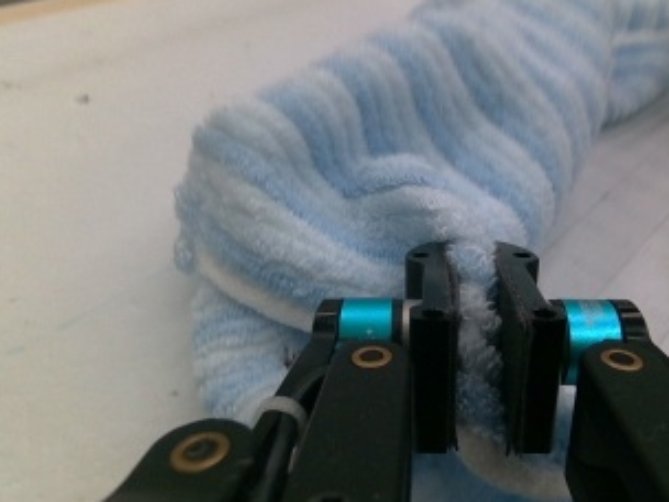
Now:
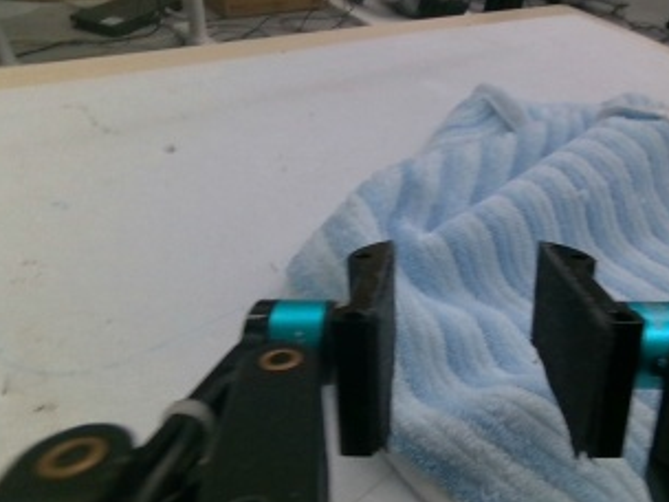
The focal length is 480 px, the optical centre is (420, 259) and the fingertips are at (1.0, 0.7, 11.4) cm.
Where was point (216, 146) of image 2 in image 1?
[138, 90]
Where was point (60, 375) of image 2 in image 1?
out of view
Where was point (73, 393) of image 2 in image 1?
out of view
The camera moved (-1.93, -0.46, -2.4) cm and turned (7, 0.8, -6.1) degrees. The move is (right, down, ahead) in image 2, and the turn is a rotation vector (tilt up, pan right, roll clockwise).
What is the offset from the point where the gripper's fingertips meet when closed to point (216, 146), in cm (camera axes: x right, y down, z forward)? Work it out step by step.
In image 1: (138, 90)
Lens distortion: small
Without the rotation = (138, 90) rotated by (-7, -0.8, 6.1) degrees = (156, 124)
Shift in x = 156 - 216 = -60 px
Pixels from centre = 156 - 420 = -264 px
Depth = (focal length · move right - pixels from centre · move ahead) / shift = (480 · (-1.93) - (-264) · (-2.4)) / (-60) = (-926.4 - 633.6) / (-60) = -1560 / (-60) = 26.0 cm
Right of the camera = (x - centre x) · depth / focal length = (216 - 420) · 26.0 / 480 = -11.1 cm
Down from the camera = (y - centre y) · depth / focal length = (146 - 259) · 26.0 / 480 = -6.1 cm
From the fingertips = (right, down, depth) - fingertips = (-11.1, -6.1, 26.0) - (1.0, 0.7, 11.4) = (-12.1, -6.8, 14.6) cm
Would the fingertips close on that exact spot? no
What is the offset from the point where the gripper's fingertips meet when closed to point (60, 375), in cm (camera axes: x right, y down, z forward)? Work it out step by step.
In image 1: out of view, so can't triangulate
Estimated depth ≈ 14.7 cm
Right of the camera ≈ -11.2 cm
Down from the camera ≈ 3.6 cm
From the fingertips = (right, down, depth) - fingertips = (-11.2, 3.6, 14.7) - (1.0, 0.7, 11.4) = (-12.2, 2.9, 3.3) cm
Would the fingertips close on that exact spot? no
